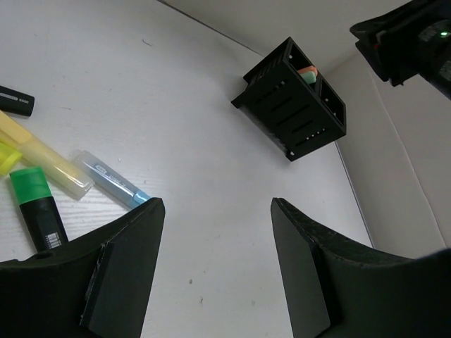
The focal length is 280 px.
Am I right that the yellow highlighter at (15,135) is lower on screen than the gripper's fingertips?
no
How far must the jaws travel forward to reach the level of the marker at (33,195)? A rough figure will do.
59 millimeters
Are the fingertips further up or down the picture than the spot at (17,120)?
down
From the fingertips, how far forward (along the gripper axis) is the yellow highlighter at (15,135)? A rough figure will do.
107 millimeters
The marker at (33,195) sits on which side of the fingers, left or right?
left
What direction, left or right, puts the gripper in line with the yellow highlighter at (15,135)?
left
